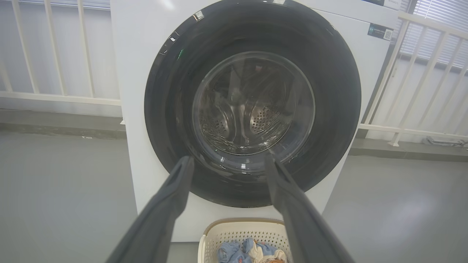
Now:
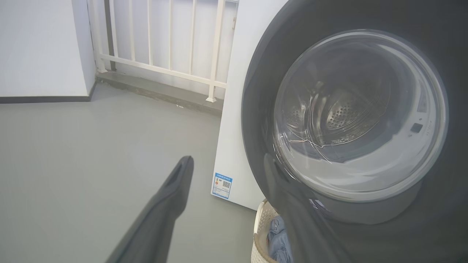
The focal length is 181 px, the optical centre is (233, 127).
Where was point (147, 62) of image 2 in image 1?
[30, 90]
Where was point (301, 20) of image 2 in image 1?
[196, 26]
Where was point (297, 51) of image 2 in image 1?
[201, 61]
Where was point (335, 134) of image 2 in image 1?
[260, 137]
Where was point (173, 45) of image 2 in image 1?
[63, 65]
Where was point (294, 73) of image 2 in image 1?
[204, 85]
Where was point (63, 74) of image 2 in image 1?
out of view
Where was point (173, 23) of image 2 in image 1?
[57, 38]
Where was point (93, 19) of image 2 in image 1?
out of view
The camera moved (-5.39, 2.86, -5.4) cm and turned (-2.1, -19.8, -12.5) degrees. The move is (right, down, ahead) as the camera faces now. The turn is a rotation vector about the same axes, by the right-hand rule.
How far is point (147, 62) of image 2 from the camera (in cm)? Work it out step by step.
Same point in image 1: (30, 90)
Lens distortion: too large to triangulate
Estimated depth: about 136.7 cm
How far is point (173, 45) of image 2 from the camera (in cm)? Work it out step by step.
Same point in image 1: (63, 65)
Lens distortion: too large to triangulate
Estimated depth: about 125.8 cm
